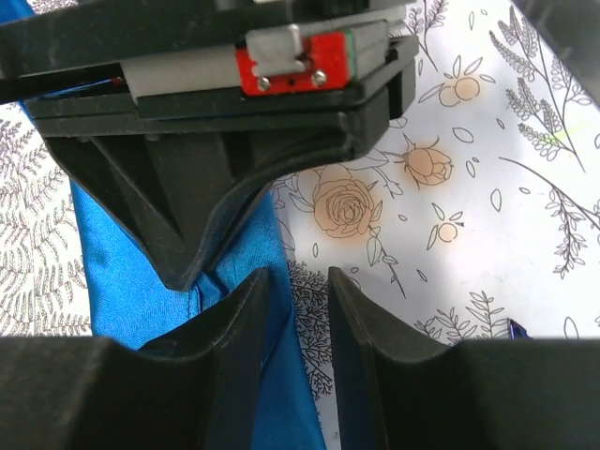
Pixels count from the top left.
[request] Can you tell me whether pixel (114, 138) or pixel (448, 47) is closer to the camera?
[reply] pixel (114, 138)
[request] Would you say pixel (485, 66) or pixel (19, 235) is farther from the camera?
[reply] pixel (19, 235)
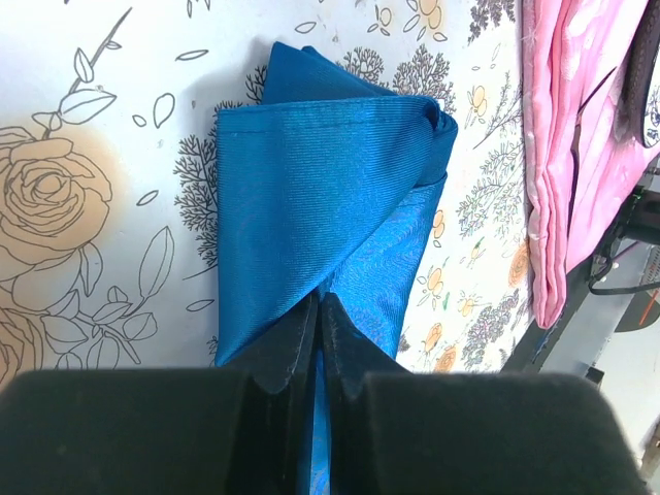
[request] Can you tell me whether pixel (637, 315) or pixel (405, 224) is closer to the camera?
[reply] pixel (405, 224)
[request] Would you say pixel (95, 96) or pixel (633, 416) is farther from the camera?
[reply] pixel (633, 416)
